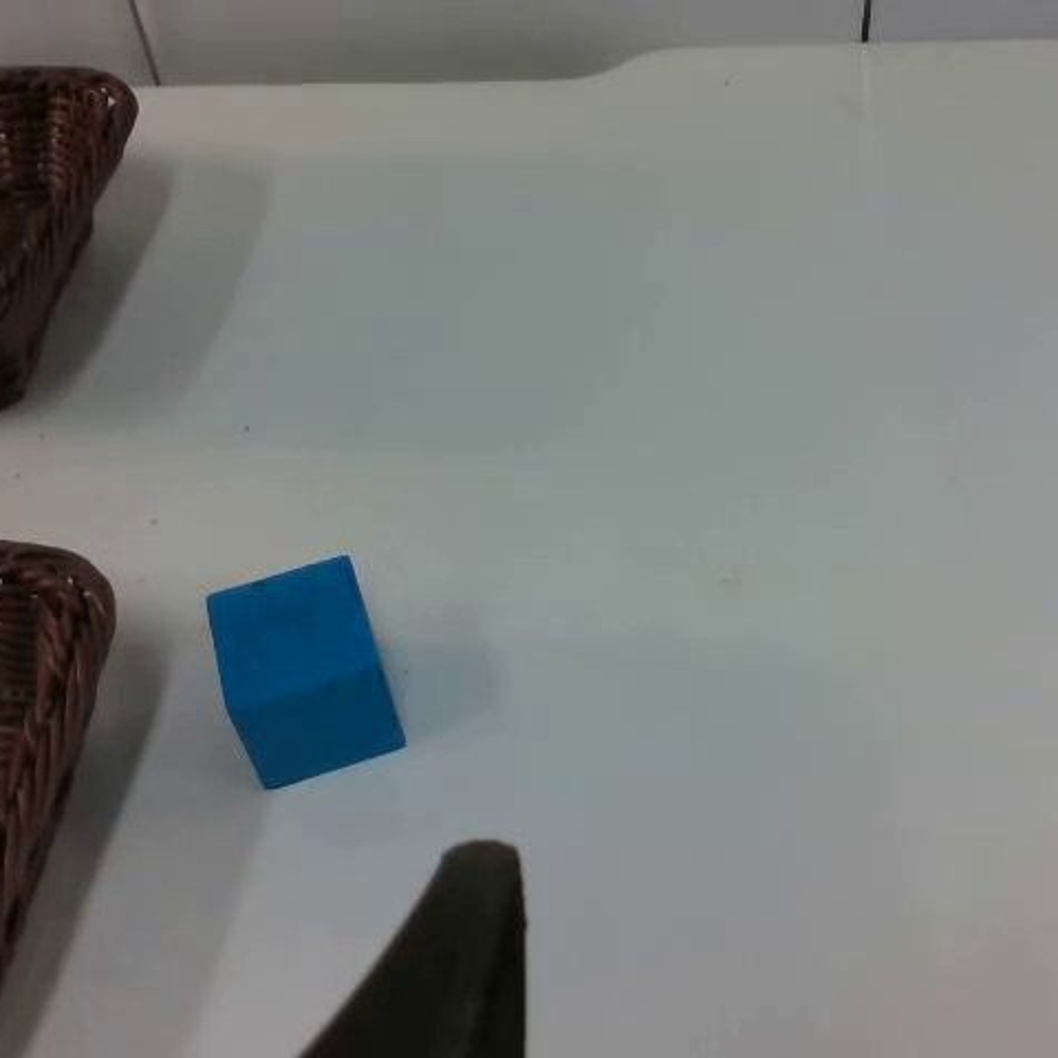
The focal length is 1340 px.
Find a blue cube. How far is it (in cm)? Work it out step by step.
Position in the image: (307, 699)
Edges: (272, 578), (329, 770)
Size in pixels = √((329 − 272)² + (770 − 578)²) = 200 px
Physical size ≈ 6.6 cm
Distance from the camera = focal length × physical size / size in pixels = 1340 × 6.6 / 200 = 44.2 cm
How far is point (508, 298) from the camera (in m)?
0.603
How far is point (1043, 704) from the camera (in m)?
0.447
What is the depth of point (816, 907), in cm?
40.6
